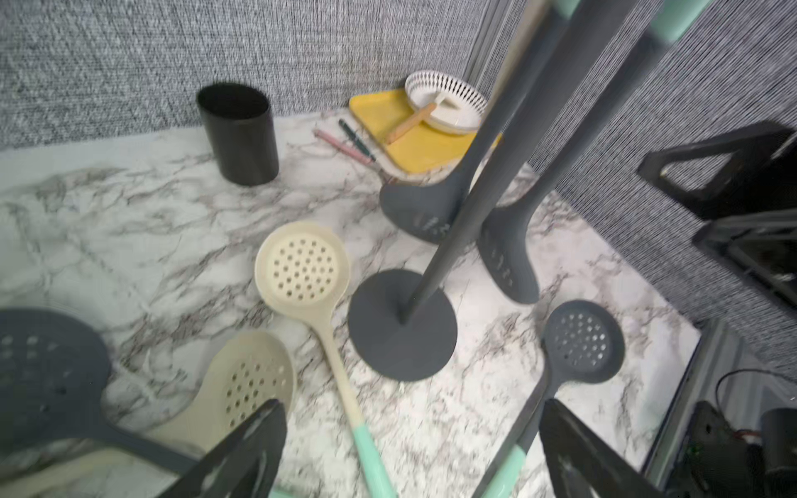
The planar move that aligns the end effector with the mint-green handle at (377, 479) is 0.027 metres left and 0.196 metres down.
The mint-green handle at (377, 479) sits 0.251 metres from the camera.
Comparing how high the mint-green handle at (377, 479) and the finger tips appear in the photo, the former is lower.
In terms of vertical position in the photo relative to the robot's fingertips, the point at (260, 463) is further down.
